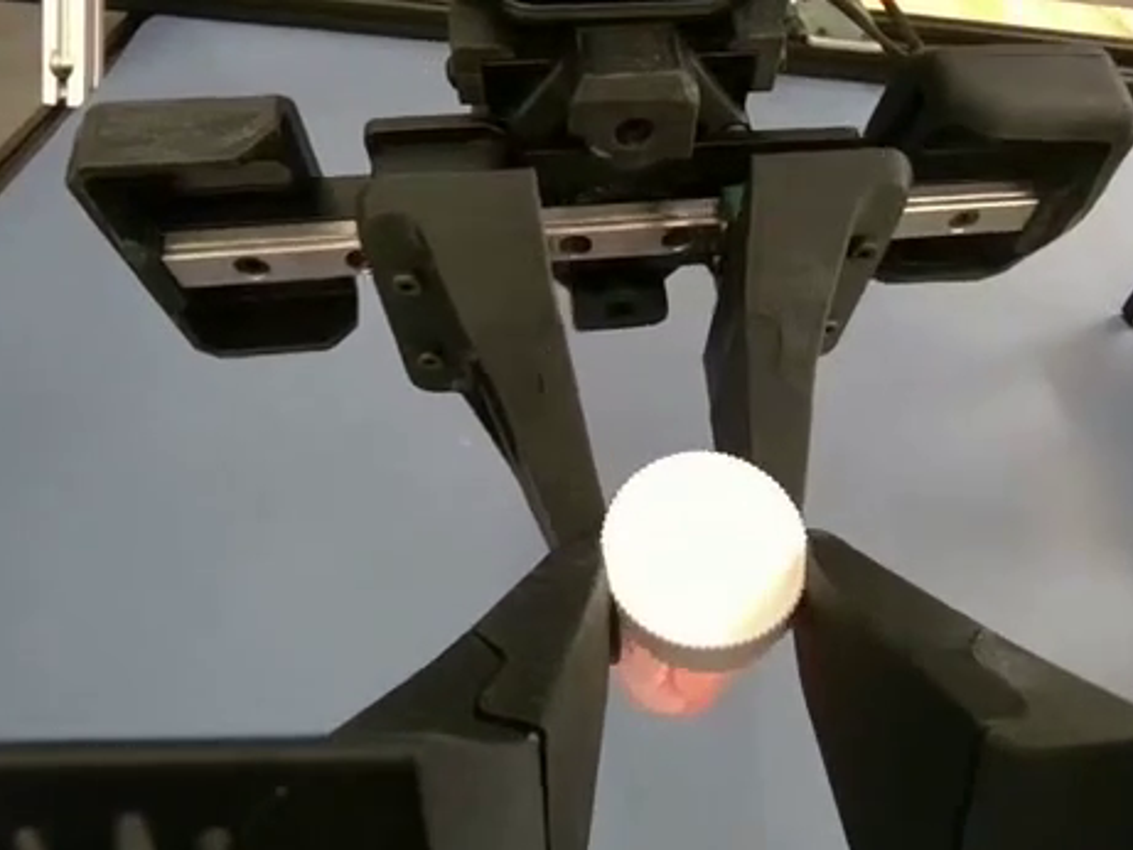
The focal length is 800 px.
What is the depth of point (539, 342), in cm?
12.6
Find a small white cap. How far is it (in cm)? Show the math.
Position in the image: (706, 531)
Opposite edges: (603, 551), (804, 551)
Span in the image = 804 − 603 = 201 px
Physical span ≈ 2.4 cm
Depth = focal length × physical span ÷ span in the image = 800 × 2.4 ÷ 201 = 9.6 cm
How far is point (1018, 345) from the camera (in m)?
0.356
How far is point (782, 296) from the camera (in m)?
0.131
